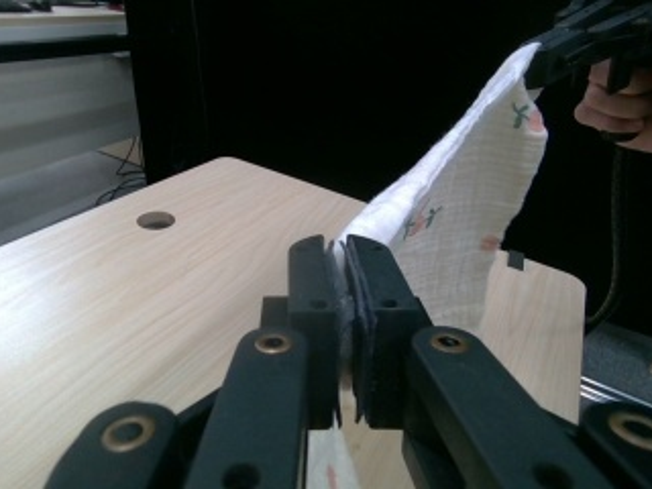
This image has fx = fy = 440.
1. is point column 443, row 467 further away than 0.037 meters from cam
Yep
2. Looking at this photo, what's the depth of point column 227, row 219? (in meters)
0.596 meters.
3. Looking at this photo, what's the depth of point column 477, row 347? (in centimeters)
About 7.3 centimeters.
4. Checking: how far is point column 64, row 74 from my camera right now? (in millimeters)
The depth is 1420 millimeters.
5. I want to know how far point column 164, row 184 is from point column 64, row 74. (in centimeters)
Estimated: 110.7 centimeters.
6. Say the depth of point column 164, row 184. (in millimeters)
Depth: 659 millimeters.
